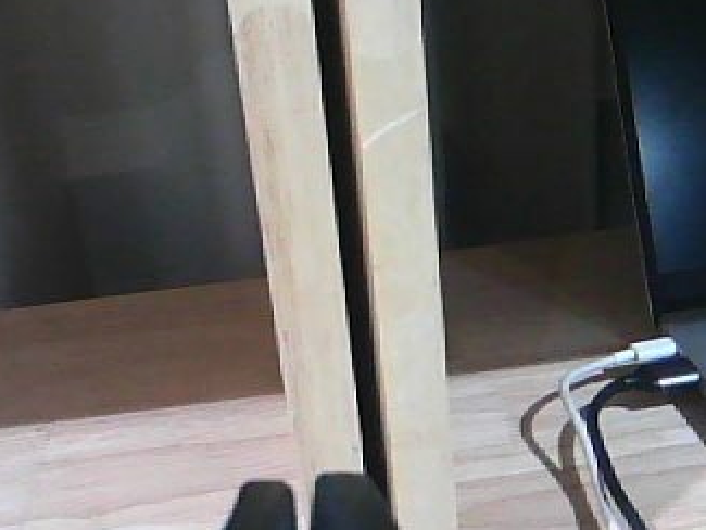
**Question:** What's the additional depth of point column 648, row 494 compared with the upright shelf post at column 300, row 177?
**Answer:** 5.5 inches

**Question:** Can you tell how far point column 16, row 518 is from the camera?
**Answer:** 15.9 inches

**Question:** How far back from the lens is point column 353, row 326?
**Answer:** 11.5 inches

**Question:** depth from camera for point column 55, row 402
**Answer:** 19.0 inches

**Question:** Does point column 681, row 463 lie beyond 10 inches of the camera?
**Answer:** Yes

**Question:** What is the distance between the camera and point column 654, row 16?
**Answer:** 18.9 inches

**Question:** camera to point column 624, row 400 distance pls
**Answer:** 17.5 inches

